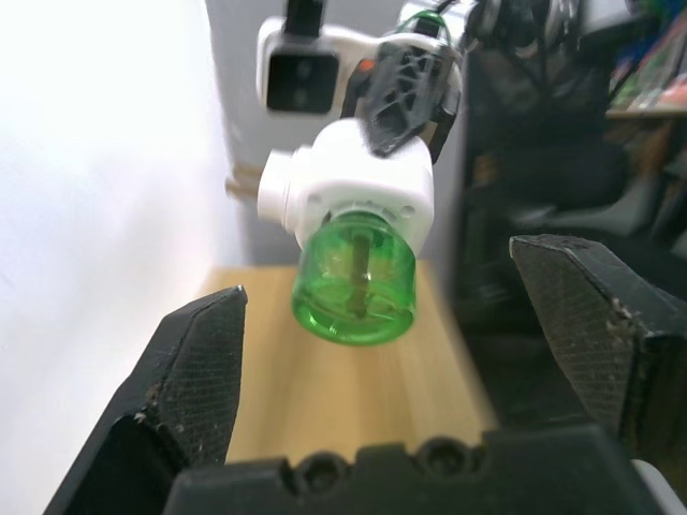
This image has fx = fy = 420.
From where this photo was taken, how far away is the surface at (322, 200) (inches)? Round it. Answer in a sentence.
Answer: It's roughly 6 inches from the lens.
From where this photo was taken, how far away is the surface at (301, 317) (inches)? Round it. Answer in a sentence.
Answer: It's roughly 6 inches from the lens.
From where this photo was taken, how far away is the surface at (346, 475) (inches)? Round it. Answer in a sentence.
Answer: It's roughly 2 inches from the lens.
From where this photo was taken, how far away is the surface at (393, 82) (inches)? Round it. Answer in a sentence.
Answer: It's roughly 7 inches from the lens.
